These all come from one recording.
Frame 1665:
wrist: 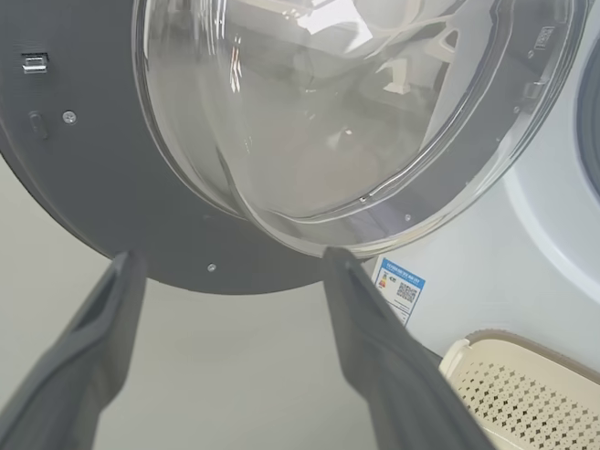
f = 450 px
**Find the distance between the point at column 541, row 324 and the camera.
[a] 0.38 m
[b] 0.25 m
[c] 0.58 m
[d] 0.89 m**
[c] 0.58 m

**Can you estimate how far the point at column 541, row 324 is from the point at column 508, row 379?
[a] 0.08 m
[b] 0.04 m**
[a] 0.08 m

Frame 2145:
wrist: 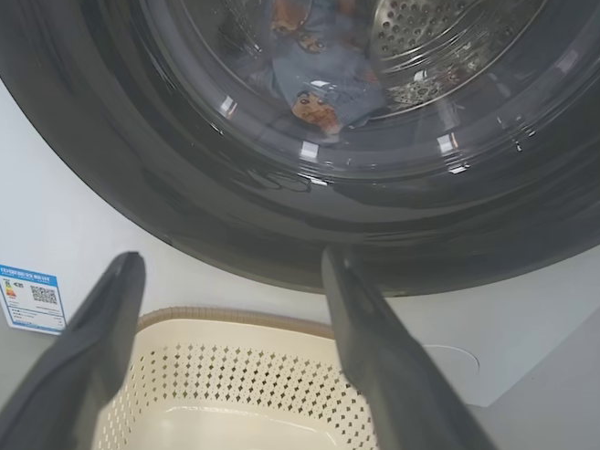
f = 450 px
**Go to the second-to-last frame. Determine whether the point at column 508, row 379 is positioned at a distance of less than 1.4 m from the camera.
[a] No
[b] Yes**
[b] Yes

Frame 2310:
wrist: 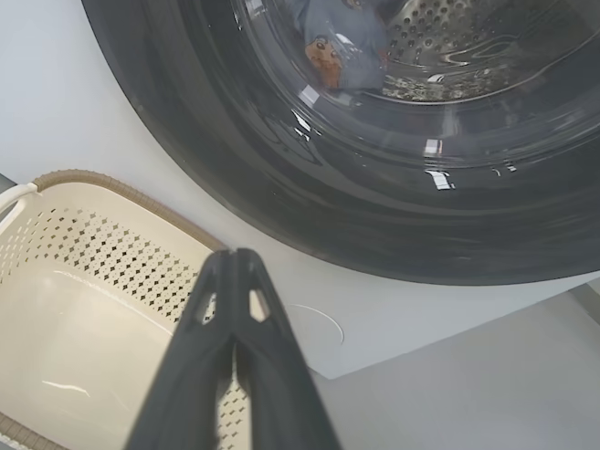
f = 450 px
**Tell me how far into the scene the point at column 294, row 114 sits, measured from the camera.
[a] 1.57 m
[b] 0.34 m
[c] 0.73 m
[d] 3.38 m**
[b] 0.34 m

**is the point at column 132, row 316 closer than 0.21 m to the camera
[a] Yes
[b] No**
[b] No

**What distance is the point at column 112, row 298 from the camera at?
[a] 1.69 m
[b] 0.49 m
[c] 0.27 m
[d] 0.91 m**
[b] 0.49 m

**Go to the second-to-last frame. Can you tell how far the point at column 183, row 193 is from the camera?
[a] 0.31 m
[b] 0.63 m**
[a] 0.31 m

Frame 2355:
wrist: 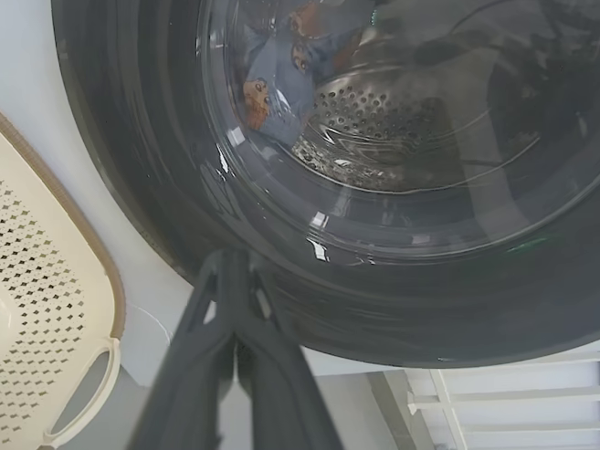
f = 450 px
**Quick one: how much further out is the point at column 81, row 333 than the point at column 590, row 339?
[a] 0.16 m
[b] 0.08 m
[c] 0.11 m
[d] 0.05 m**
[b] 0.08 m

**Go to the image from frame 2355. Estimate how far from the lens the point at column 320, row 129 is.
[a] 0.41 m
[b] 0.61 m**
[a] 0.41 m

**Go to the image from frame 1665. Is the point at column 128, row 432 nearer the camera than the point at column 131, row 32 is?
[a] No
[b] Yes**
[a] No

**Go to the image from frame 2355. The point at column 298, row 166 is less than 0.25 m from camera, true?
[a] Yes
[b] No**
[b] No

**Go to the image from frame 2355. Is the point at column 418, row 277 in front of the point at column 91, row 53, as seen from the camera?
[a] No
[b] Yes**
[a] No

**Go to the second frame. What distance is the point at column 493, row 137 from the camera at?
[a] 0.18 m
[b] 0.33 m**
[b] 0.33 m

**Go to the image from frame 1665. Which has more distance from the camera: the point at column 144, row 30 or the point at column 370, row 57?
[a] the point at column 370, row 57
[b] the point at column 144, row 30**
[a] the point at column 370, row 57

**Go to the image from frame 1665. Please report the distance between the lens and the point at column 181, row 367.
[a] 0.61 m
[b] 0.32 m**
[a] 0.61 m

